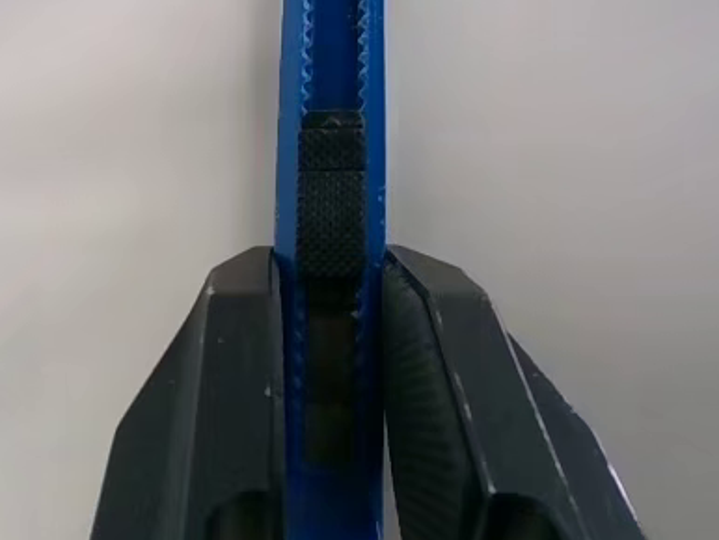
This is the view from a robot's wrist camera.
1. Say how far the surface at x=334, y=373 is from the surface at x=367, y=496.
approximately 0.015 meters
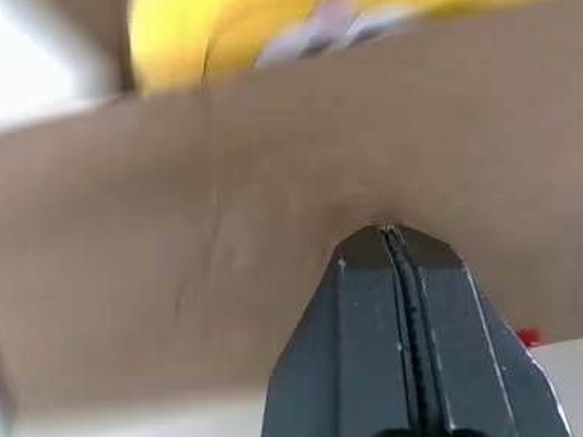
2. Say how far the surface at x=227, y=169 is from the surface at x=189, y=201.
approximately 0.009 meters
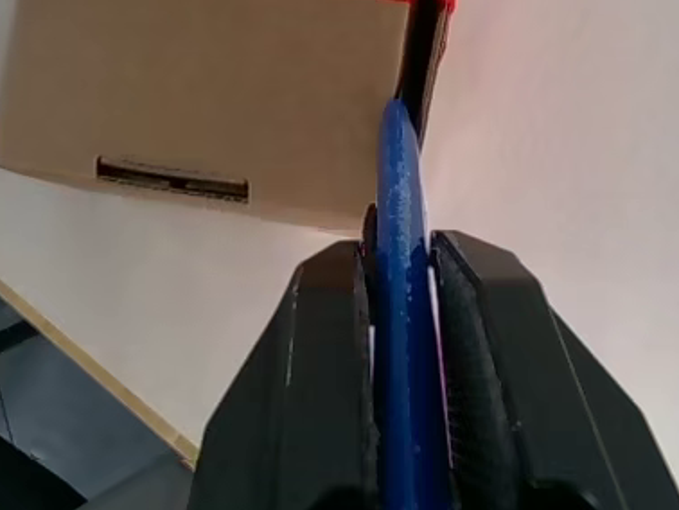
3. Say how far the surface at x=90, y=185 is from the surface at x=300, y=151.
approximately 0.040 meters
